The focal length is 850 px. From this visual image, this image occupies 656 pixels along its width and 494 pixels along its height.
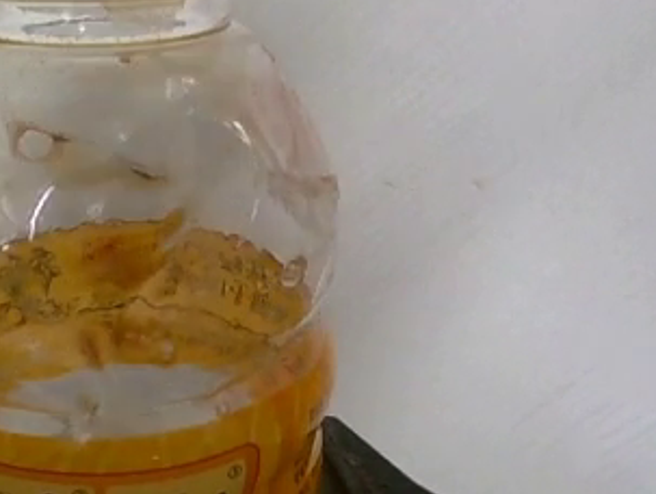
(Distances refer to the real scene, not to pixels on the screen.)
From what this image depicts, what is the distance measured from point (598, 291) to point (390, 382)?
0.062 m

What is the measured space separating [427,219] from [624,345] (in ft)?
0.252

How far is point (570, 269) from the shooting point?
0.246 m

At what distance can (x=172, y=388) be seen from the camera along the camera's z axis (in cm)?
9.7

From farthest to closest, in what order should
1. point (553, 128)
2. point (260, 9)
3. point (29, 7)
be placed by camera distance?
point (553, 128)
point (260, 9)
point (29, 7)

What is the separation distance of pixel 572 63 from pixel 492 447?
4.45 inches

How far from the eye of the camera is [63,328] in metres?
0.096

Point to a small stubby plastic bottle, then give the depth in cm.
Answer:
(107, 287), 9.8 cm

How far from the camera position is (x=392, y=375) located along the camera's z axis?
24.6 cm

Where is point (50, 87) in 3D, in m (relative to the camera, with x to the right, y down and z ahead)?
(-0.033, -0.019, 0.101)

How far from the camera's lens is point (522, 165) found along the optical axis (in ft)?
0.754

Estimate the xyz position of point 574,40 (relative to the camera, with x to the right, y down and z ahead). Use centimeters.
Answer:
(5.7, -4.8, 22.0)

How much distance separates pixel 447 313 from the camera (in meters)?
0.242

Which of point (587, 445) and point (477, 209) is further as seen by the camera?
point (587, 445)

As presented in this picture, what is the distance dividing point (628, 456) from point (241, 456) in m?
0.213

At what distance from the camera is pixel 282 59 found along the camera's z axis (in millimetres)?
202

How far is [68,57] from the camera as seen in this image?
10.1 cm

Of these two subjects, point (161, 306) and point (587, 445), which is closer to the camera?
point (161, 306)
